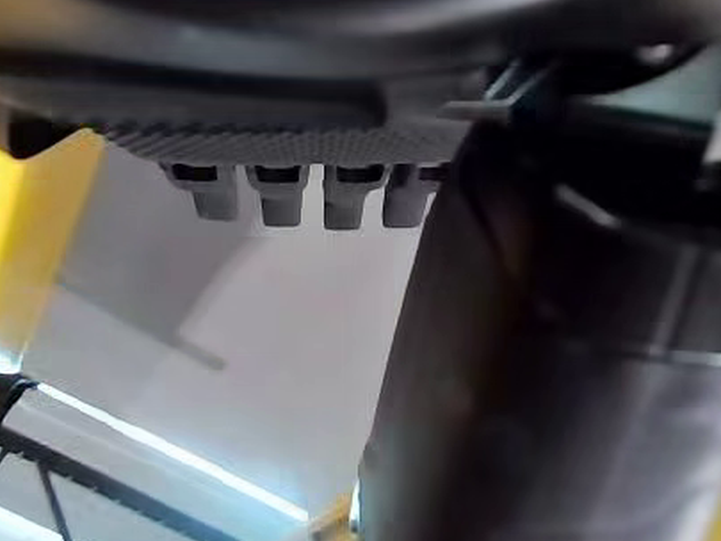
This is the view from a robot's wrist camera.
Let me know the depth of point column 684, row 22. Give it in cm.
5.1 cm
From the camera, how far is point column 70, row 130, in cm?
8.6 cm
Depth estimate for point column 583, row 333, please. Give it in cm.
4.8 cm
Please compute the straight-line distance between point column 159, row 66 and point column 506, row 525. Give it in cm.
5.9 cm
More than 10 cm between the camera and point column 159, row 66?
no
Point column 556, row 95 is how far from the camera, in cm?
5.5 cm
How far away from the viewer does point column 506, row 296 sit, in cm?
5.2 cm
